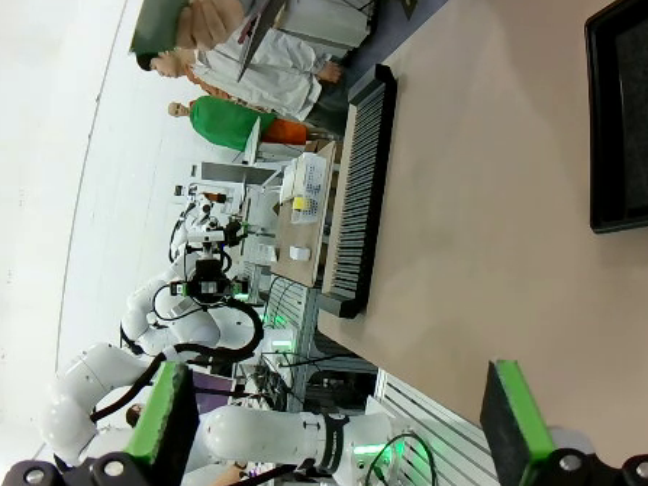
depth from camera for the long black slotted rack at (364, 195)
About 98.0 cm.
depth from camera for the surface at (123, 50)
About 536.5 cm.
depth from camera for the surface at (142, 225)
About 549.3 cm.
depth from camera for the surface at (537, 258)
About 47.8 cm.
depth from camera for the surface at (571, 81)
About 45.1 cm.
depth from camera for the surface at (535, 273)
About 47.8 cm.
